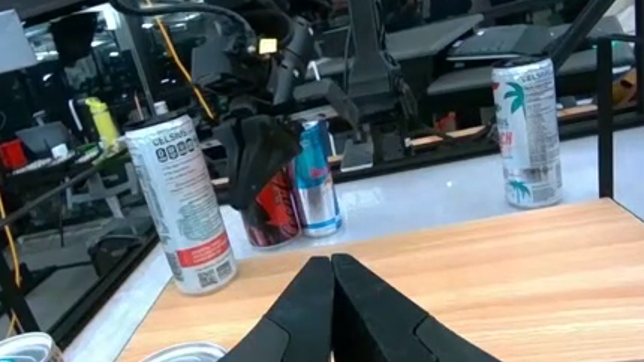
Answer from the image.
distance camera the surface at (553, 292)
Roughly 0.311 metres
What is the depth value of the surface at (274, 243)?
Roughly 0.582 metres
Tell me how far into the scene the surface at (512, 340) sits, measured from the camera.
Roughly 0.275 metres
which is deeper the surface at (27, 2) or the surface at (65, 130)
The surface at (27, 2)
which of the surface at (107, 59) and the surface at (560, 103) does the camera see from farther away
The surface at (107, 59)
